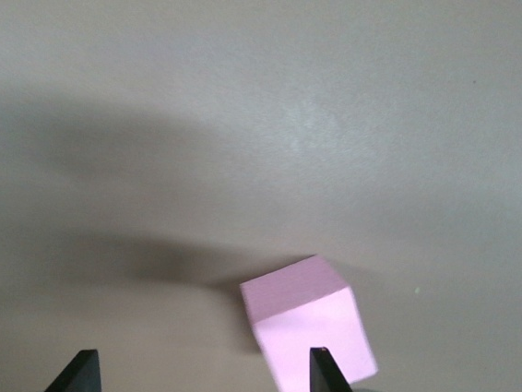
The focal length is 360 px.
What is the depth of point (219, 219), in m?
0.244
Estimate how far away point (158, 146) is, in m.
0.230
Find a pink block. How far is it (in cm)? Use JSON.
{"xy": [302, 308], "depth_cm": 20.0}
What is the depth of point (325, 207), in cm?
24.8
